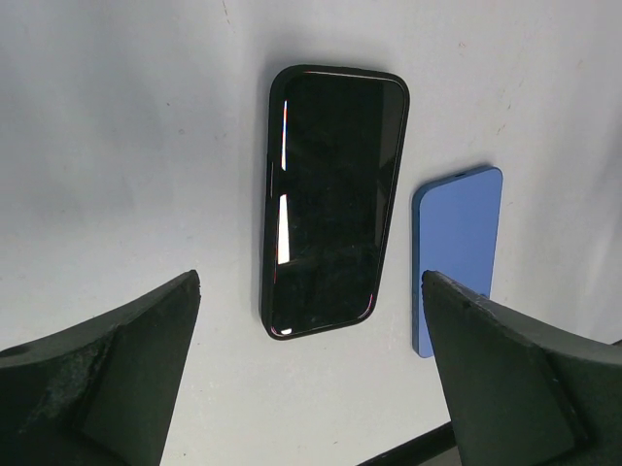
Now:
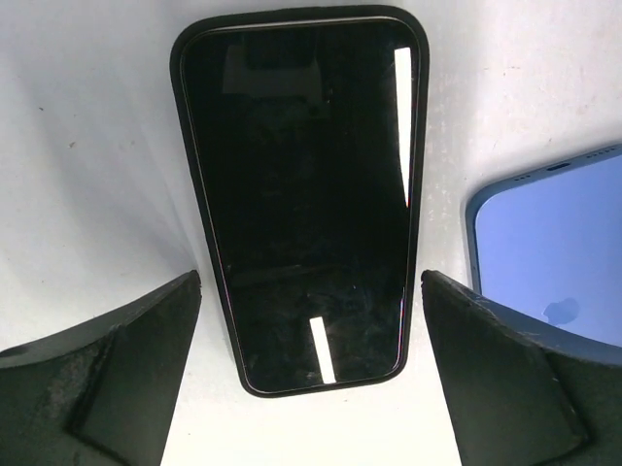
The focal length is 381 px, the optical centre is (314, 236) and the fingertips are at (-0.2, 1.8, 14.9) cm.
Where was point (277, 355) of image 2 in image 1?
[296, 302]
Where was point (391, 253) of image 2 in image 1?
[375, 224]
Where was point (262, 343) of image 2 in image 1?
[288, 292]
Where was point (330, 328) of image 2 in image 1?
[333, 279]
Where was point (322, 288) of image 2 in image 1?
[332, 247]
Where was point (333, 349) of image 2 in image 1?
[332, 297]
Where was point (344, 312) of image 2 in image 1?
[343, 265]
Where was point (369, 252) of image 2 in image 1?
[364, 222]
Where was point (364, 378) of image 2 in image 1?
[347, 320]
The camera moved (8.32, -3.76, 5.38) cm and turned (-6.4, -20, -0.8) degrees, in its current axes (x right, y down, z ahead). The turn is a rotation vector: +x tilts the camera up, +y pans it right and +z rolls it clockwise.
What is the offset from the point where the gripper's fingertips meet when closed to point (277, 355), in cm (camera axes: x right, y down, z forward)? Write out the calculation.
Same point in image 1: (296, 302)
Lens distortion: small
With the camera's turn undone = (296, 302) rotated by (6.4, 20, 0.8) degrees = (431, 261)
Disparity in x = 431 - 277 = 154 px
Pixels from centre = 431 - 314 = 117 px
Depth = (focal length × move right - pixels from centre × move ahead) / disparity = (381 × 8.32 - 117 × 5.38) / 154 = (3169.92 - 629.46) / 154 = 2540.46 / 154 = 16.5 cm
Right of the camera = (x - centre x) × depth / focal length = (277 - 314) × 16.5 / 381 = -1.6 cm
Down from the camera = (y - centre y) × depth / focal length = (355 - 236) × 16.5 / 381 = 5.2 cm
Offset = (right, down, depth) - fingertips = (-1.6, 5.2, 16.5) - (-0.2, 1.8, 14.9) = (-1.4, 3.4, 1.6) cm
Between the fingers? no
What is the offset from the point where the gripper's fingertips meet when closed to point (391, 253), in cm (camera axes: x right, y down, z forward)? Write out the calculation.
Same point in image 1: (375, 224)
Lens distortion: small
With the camera's turn undone = (375, 224) rotated by (6.4, 20, 0.8) degrees = (528, 178)
Disparity in x = 528 - 391 = 137 px
Pixels from centre = 528 - 314 = 214 px
Depth = (focal length × move right - pixels from centre × move ahead) / disparity = (381 × 8.32 - 214 × 5.38) / 137 = (3169.92 - 1151.32) / 137 = 2018.6 / 137 = 14.7 cm
Right of the camera = (x - centre x) × depth / focal length = (391 - 314) × 14.7 / 381 = 3.0 cm
Down from the camera = (y - centre y) × depth / focal length = (253 - 236) × 14.7 / 381 = 0.7 cm
Offset = (right, down, depth) - fingertips = (3.0, 0.7, 14.7) - (-0.2, 1.8, 14.9) = (3.2, -1.1, -0.2) cm
Between the fingers? maybe
